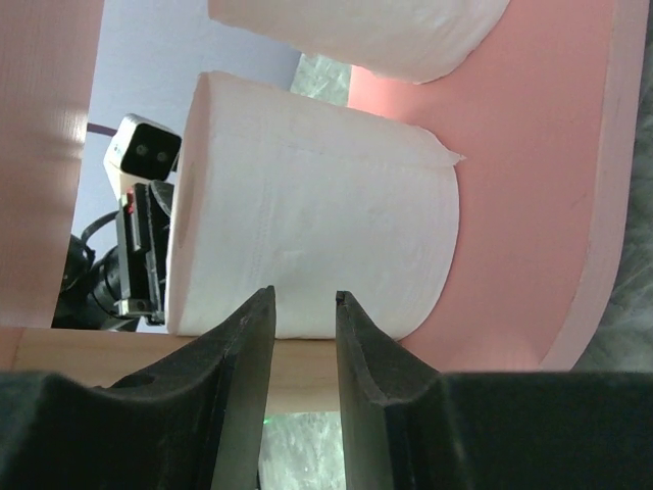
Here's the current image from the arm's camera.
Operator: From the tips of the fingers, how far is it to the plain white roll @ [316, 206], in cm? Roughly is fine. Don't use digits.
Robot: Three centimetres
